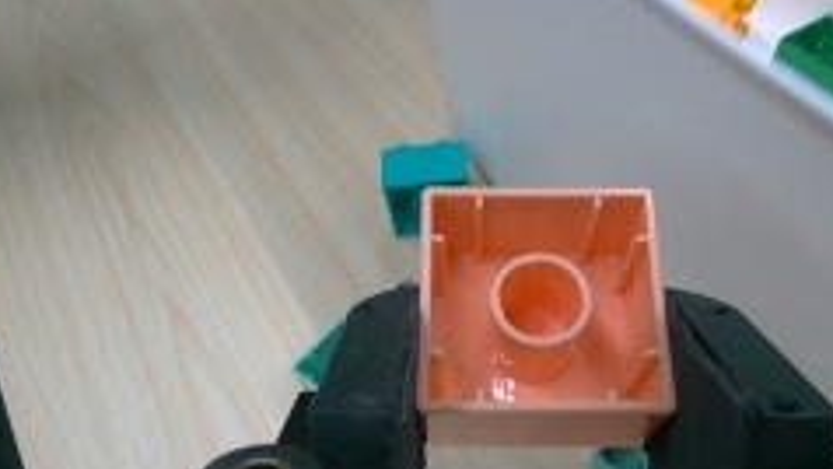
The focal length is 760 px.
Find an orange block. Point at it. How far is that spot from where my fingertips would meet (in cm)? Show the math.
Where the fingertips would meet: pixel (531, 340), depth: about 11.2 cm
Orange block: pixel (547, 376), depth: about 9.9 cm
Forward = object depth - fingertip depth = 9.9 - 11.2 = -1.3 cm
Right of the fingertips: about 0.1 cm
Down from the fingertips: about 0.4 cm
Straight-line distance = sqrt(forward^2 + right^2 + down^2) = sqrt((-1.3)^2 + 0.1^2 + 0.4^2) = 1.4 cm
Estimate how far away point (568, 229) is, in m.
0.106
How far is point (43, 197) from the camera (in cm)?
33.0
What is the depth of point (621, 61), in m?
0.166
